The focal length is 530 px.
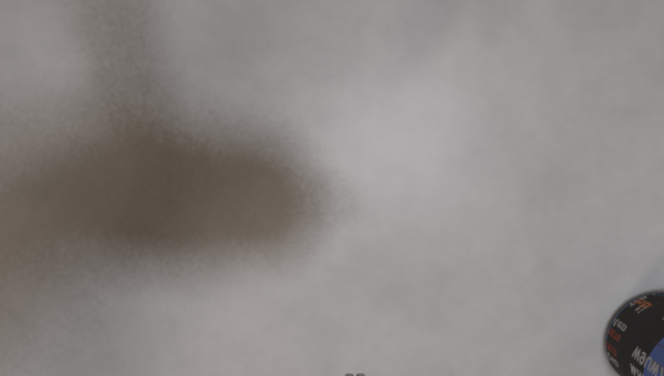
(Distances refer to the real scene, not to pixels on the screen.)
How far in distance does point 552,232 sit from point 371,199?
0.130 m

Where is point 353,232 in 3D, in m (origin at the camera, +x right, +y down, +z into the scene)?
(0.015, 0.032, 0.371)

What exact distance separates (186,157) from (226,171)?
2.9cm

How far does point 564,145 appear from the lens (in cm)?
36.2

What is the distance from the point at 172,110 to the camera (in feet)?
1.152

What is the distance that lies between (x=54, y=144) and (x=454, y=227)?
0.281 meters

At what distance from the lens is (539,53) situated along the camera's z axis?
350mm

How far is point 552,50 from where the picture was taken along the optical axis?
35.0 cm

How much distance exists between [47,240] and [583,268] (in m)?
0.382

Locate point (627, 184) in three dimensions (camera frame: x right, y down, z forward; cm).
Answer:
(20.4, -0.2, 36.9)

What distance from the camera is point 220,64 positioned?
1.136 ft

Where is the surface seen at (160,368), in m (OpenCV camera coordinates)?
(-0.127, 0.134, 0.388)

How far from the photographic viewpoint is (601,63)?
1.155 feet

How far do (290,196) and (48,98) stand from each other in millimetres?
174

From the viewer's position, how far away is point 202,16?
340mm

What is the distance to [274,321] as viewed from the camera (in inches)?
15.06

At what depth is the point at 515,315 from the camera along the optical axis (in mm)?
386

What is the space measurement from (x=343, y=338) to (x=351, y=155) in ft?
0.443
